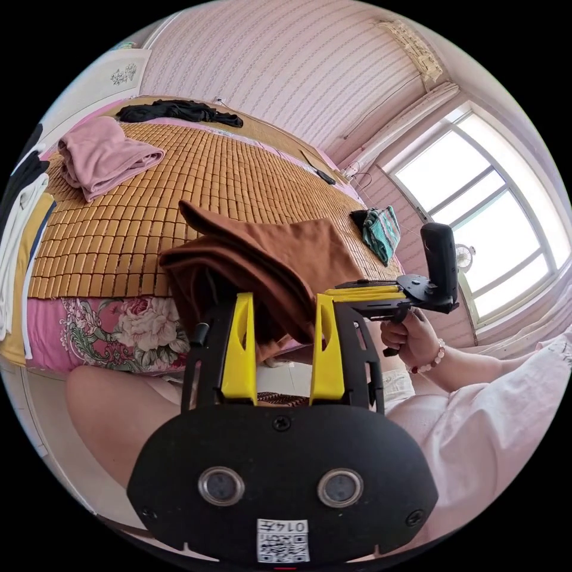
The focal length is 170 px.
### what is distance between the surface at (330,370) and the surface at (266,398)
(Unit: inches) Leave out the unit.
24.1

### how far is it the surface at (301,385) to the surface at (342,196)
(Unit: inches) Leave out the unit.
47.6

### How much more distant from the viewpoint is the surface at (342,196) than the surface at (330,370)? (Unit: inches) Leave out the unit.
36.8

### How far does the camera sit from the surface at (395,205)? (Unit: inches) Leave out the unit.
58.9

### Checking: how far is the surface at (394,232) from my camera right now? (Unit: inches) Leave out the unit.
33.6

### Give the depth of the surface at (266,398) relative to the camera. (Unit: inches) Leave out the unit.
21.7

